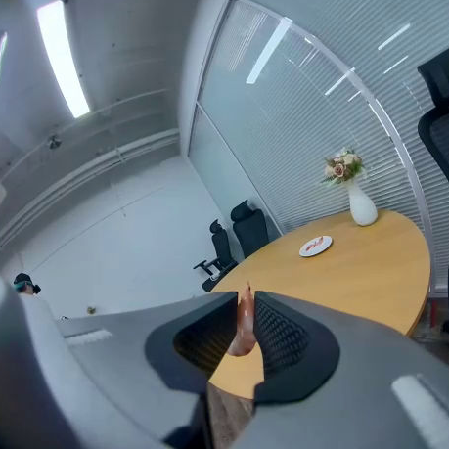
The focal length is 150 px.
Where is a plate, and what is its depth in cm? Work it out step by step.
Pixel: (316, 246)
Edges: (299, 253), (332, 239)
Apparent span = sqrt((332 - 299)**2 + (253 - 239)**2) = 36 px
Physical span ~ 15.2 cm
Depth = focal length * physical span / apparent span = 150 * 15.2 / 36 = 63.3 cm
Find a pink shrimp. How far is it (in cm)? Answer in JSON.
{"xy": [245, 326], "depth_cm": 9.5}
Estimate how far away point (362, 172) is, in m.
0.44
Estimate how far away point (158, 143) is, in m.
1.95
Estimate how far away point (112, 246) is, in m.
1.75
